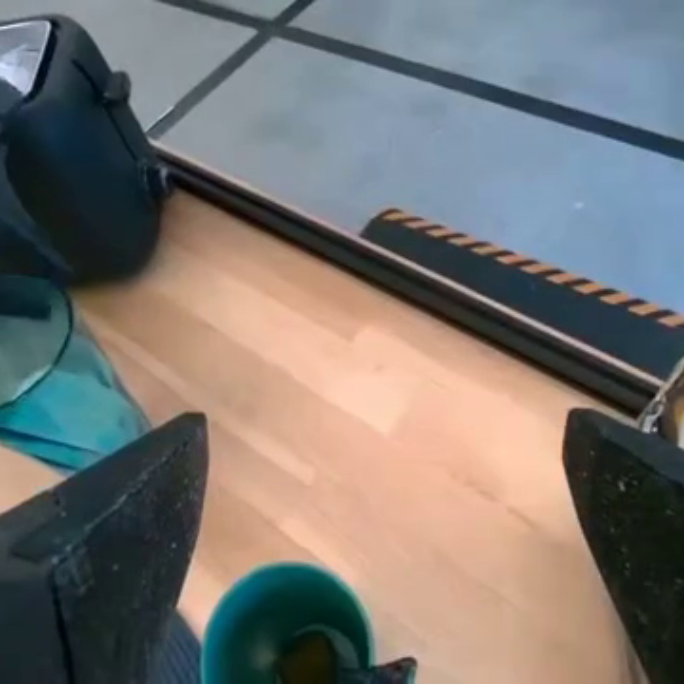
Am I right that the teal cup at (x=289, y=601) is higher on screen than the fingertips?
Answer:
No.
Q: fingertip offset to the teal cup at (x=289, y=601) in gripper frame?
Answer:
2.8 centimetres to the left, 18.7 centimetres down, 15.8 centimetres forward.
